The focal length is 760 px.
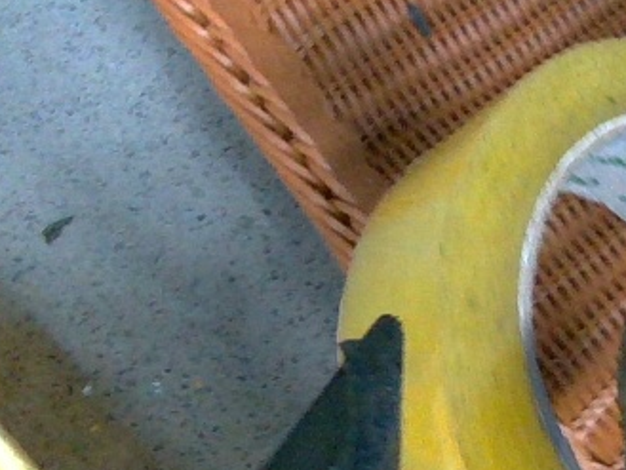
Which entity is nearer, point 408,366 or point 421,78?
point 408,366

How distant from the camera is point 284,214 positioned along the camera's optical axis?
0.970 ft

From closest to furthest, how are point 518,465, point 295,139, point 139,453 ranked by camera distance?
point 518,465
point 295,139
point 139,453

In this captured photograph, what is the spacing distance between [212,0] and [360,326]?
15.9 centimetres

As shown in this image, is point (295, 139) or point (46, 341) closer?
point (295, 139)

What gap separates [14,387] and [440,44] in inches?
7.89

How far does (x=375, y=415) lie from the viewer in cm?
8.0

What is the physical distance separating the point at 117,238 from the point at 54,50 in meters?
0.083

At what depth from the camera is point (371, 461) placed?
77 millimetres

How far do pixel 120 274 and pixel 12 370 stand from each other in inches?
1.88

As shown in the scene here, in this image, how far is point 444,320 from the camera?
0.350 feet

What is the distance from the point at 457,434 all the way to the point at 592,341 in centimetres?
18.6

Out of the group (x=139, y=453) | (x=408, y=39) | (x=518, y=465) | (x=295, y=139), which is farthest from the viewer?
(x=408, y=39)

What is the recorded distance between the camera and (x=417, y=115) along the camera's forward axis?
29.2 centimetres

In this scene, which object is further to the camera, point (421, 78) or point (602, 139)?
point (421, 78)

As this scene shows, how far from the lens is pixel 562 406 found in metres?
0.263

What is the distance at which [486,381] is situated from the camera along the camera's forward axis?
0.347 feet

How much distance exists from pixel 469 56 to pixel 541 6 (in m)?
0.040

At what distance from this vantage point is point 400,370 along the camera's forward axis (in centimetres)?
8.9

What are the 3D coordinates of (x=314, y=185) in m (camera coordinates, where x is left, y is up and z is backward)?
(-0.001, 0.015, -0.232)

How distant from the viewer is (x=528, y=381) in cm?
10.8

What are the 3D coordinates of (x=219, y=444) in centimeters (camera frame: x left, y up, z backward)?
(3.1, -7.3, -27.5)

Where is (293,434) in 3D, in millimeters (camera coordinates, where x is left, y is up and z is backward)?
(2, -20, -78)
